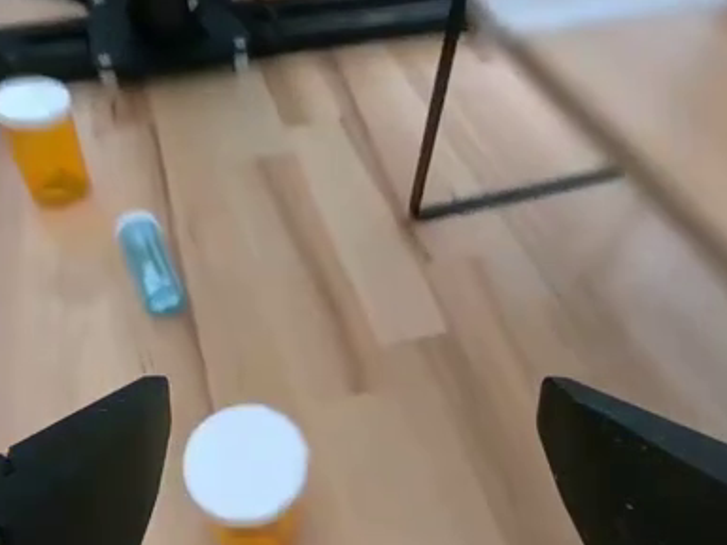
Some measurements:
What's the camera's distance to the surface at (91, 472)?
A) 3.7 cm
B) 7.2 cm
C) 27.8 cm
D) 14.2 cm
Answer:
B
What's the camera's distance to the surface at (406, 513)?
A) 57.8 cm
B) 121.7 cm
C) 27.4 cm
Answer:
C
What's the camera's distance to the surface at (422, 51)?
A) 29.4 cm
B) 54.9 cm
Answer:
B
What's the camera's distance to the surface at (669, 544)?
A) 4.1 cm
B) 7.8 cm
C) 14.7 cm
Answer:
B
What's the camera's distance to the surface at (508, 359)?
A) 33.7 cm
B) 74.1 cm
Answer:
A
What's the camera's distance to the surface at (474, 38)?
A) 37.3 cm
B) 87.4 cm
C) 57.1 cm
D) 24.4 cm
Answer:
C
